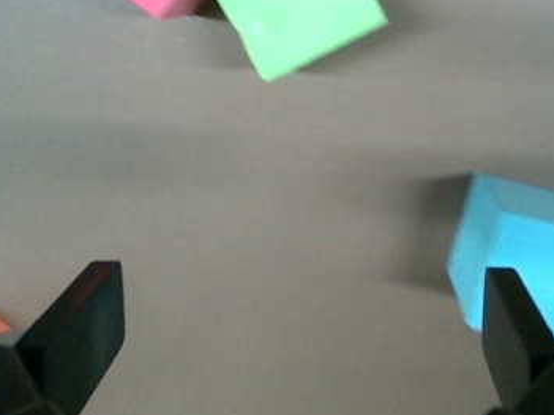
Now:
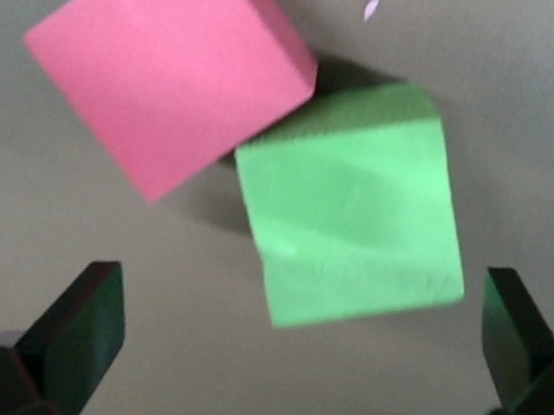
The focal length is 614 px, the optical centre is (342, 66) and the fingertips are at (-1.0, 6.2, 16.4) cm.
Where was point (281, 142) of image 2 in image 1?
out of view
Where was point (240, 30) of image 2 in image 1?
out of view
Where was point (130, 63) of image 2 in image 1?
out of view
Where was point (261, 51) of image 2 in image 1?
out of view
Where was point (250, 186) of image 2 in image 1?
out of view
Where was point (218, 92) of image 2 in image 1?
out of view
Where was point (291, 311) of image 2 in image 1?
[272, 64]
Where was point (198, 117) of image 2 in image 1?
out of view
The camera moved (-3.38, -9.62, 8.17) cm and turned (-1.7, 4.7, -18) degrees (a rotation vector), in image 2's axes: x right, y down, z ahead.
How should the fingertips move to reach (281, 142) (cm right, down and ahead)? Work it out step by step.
Match in image 1: out of view, so can't triangulate
Depth ≈ 17.7 cm
Right of the camera = (x − centre x) × depth ÷ focal length = (281 − 342) × 17.7 ÷ 614 = -1.8 cm
Down from the camera = (y − centre y) × depth ÷ focal length = (142 − 66) × 17.7 ÷ 614 = 2.2 cm
Offset = (right, down, depth) − fingertips = (-1.8, 2.2, 17.7) − (-1.0, 6.2, 16.4) = (-0.8, -4.0, 1.3) cm
Would the fingertips close on that exact spot? no
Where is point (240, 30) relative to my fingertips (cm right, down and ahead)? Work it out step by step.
Match in image 1: out of view, so can't triangulate
Depth ≈ 17.1 cm
Right of the camera = (x − centre x) × depth ÷ focal length = (240 − 342) × 17.1 ÷ 614 = -2.8 cm
Down from the camera = (y − centre y) × depth ÷ focal length = (30 − 66) × 17.1 ÷ 614 = -1.0 cm
Offset = (right, down, depth) − fingertips = (-2.8, -1.0, 17.1) − (-1.0, 6.2, 16.4) = (-1.8, -7.2, 0.7) cm
Would the fingertips close on that exact spot? no
